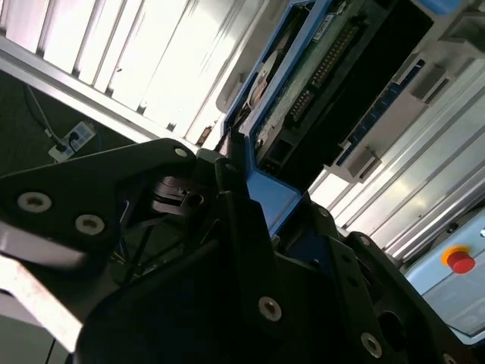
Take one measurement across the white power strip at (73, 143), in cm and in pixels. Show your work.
Real size ≈ 7.4 cm
Edge pixels: (66, 135), (78, 149)
Size in pixels = √((78 - 66)² + (149 - 135)²) = 18 px
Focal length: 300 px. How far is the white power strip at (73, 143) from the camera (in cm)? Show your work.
Distance = focal length · real size / size in pixels = 300 · 7.4 / 18 = 123.3 cm
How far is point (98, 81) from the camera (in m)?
0.341
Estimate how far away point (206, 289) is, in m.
0.072
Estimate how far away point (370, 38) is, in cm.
10.4
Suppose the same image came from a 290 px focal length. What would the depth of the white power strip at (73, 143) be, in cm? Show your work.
Distance = focal length · real size / size in pixels = 290 · 7.4 / 18 = 119.2 cm
